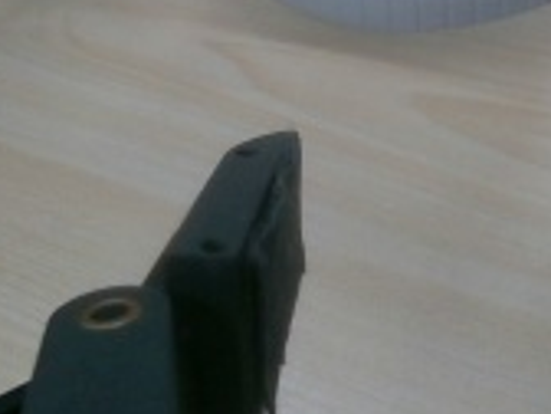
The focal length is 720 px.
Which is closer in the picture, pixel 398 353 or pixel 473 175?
pixel 398 353

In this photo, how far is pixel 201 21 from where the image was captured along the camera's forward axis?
282 millimetres

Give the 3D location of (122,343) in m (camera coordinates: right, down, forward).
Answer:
(-0.013, 0.012, 0.068)

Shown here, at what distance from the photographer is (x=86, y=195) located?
23.4cm

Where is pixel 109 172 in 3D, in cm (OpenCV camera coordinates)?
(-5.1, -1.2, 23.8)

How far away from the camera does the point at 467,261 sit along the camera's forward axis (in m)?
0.18

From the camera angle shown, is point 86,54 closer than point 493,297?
No

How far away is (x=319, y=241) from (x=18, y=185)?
105 mm

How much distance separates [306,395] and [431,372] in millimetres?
30

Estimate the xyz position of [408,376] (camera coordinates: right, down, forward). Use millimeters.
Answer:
(32, 40, 170)

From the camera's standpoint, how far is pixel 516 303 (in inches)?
6.84

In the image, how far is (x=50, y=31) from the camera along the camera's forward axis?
0.985 feet

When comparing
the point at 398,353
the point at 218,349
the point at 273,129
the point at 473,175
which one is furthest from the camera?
the point at 273,129

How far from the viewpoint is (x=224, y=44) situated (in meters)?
0.27

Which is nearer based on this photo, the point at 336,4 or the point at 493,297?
the point at 493,297

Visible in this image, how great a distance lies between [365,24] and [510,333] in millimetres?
132

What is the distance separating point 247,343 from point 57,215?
0.17 metres

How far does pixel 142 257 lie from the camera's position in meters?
0.21

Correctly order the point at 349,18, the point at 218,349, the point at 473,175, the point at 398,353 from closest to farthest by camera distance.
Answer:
the point at 218,349
the point at 398,353
the point at 473,175
the point at 349,18

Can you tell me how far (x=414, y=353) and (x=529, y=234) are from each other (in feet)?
0.15

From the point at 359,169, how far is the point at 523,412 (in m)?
0.09

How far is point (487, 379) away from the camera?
0.539 feet

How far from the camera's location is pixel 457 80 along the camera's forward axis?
22.8 centimetres
